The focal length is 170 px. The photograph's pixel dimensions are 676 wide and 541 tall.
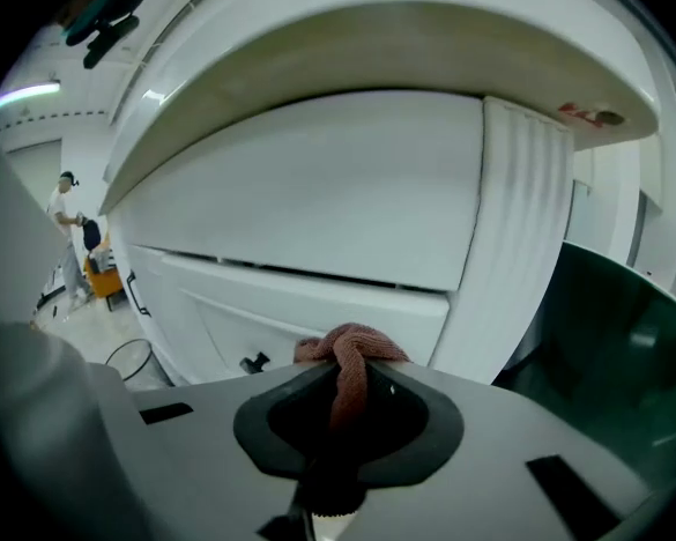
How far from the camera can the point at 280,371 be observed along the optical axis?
84 millimetres

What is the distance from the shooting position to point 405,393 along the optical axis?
2.51 inches

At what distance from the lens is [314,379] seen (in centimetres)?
7.8

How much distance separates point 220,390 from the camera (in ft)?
0.200

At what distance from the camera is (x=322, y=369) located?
3.38 inches
